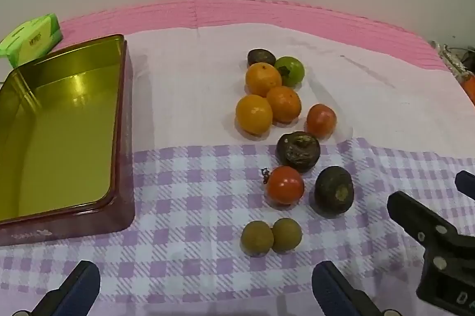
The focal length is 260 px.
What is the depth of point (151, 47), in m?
0.321
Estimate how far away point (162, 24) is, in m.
0.361
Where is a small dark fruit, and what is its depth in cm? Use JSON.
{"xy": [256, 56], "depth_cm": 27.7}
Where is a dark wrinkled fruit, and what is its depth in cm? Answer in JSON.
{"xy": [297, 149], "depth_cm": 21.1}
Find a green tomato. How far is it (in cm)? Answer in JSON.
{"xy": [290, 69], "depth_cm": 25.8}
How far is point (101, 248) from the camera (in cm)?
18.9
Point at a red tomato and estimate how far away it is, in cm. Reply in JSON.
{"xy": [286, 187], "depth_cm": 18.9}
